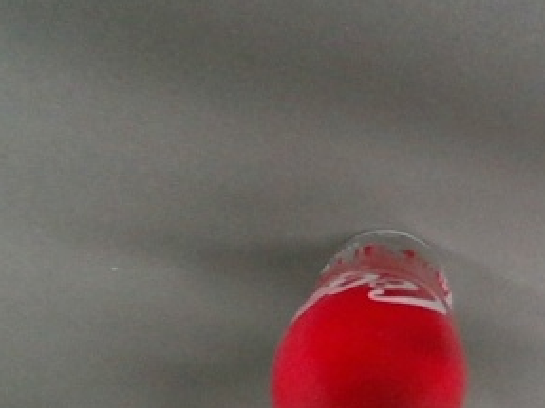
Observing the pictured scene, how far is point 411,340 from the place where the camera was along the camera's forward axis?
0.559 ft

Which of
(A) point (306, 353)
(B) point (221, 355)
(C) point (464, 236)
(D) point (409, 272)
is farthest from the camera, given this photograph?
(B) point (221, 355)

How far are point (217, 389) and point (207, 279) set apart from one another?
0.152 feet

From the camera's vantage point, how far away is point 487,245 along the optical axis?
287 millimetres

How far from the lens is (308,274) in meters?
0.300

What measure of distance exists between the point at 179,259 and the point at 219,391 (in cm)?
5.8

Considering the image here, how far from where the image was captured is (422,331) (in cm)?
17.5

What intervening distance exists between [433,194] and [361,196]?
29 mm

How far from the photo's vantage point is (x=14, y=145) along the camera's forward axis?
1.034 ft

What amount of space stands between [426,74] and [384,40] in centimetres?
2.1

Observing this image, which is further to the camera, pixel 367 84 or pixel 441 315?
pixel 367 84

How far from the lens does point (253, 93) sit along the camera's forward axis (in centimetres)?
29.7

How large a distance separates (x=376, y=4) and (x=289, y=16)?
35 mm

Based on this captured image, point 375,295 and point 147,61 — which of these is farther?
point 147,61

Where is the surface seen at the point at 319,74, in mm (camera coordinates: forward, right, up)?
(292, 19, 51)

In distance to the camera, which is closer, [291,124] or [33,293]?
[291,124]

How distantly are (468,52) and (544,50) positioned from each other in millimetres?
30

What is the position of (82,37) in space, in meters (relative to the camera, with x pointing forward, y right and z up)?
(0.306, -0.074, 0.066)

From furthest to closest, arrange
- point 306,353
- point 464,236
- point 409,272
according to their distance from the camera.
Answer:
point 464,236 → point 409,272 → point 306,353

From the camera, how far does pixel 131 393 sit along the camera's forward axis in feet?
1.039

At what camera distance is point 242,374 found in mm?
308

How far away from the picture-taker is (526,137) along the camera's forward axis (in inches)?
11.02

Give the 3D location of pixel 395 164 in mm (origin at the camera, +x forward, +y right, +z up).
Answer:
(290, 50, 16)
